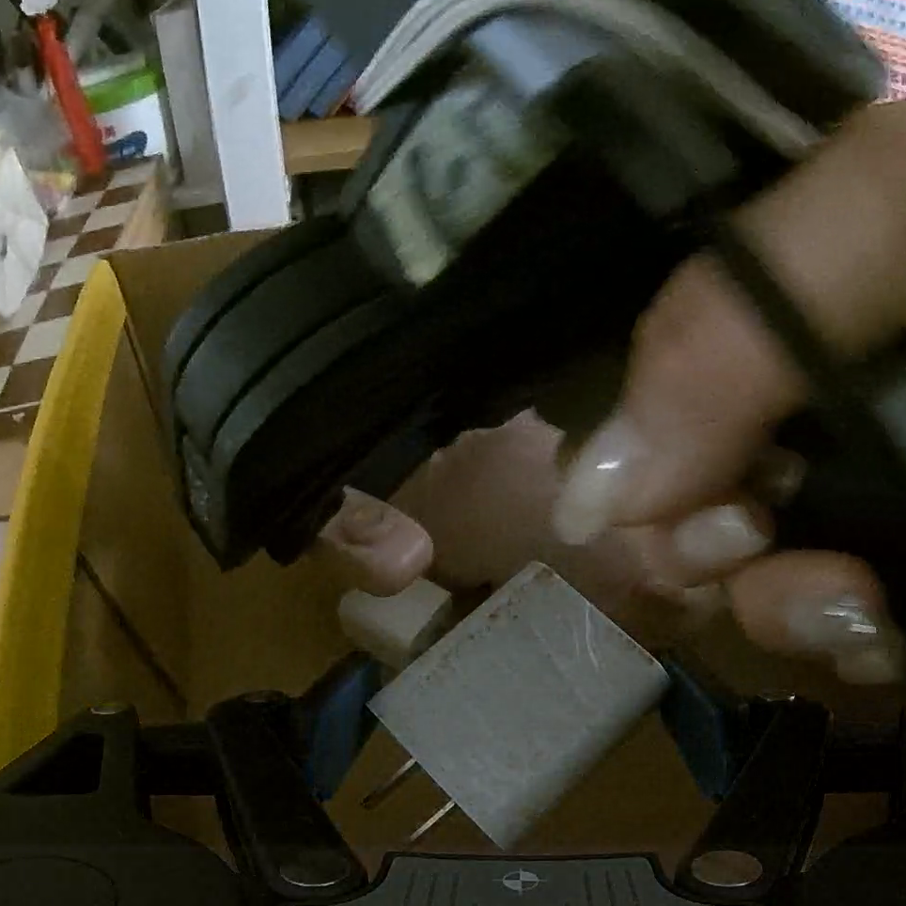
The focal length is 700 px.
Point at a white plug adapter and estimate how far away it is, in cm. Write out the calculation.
Location: (522, 699)
Endpoints: (452, 628), (592, 768)
Size in the image = √((592 − 452)² + (768 − 628)²) = 198 px
True size ≈ 3.9 cm
Distance = focal length × true size / size in the image = 700 × 3.9 / 198 = 13.8 cm
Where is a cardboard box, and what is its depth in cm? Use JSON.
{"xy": [41, 446], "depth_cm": 13.3}
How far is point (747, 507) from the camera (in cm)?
9.3
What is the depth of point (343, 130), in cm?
43.8
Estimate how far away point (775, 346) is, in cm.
7.3
